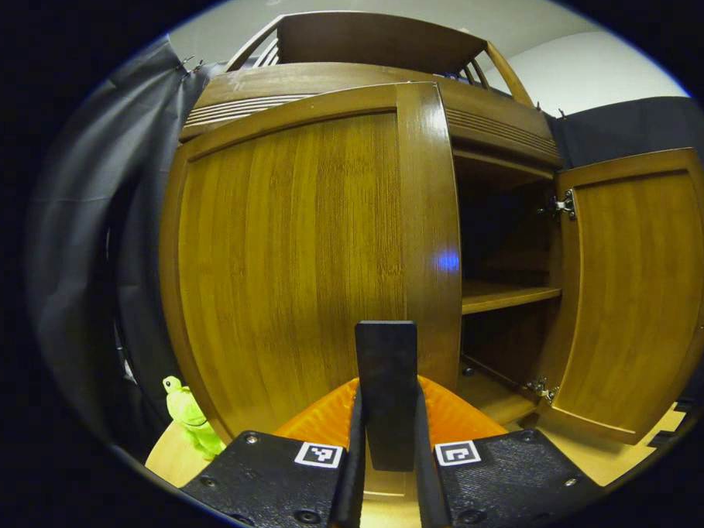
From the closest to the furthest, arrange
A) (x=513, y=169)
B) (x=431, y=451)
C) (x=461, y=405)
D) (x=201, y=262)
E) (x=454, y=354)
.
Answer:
(x=431, y=451), (x=461, y=405), (x=454, y=354), (x=201, y=262), (x=513, y=169)

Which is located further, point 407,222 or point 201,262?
point 201,262

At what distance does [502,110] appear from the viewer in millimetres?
241

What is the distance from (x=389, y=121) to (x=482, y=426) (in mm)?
196

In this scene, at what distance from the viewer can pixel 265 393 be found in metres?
0.168

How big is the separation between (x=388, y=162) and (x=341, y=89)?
17.2 centimetres

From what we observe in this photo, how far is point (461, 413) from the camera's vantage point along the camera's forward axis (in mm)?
81

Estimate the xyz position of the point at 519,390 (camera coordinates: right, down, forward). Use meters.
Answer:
(0.333, 0.300, 0.360)

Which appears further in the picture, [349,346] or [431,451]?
[349,346]

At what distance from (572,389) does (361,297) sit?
400mm

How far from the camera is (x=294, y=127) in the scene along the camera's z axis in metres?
0.147

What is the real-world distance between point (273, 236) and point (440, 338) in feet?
0.419

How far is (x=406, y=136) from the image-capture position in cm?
13.5

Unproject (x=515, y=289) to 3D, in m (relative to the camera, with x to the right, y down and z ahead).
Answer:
(0.241, 0.044, 0.308)

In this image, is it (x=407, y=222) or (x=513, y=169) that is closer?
(x=407, y=222)

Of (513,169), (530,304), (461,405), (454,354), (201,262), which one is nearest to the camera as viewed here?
(461,405)

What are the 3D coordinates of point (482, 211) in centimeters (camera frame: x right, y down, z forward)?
(29.2, -13.8, 49.6)

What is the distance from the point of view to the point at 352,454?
0.062m

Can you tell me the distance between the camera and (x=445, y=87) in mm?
232

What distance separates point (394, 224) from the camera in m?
0.143

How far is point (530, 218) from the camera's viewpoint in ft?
1.119

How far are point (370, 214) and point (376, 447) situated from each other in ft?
0.513

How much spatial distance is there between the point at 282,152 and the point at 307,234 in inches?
2.71
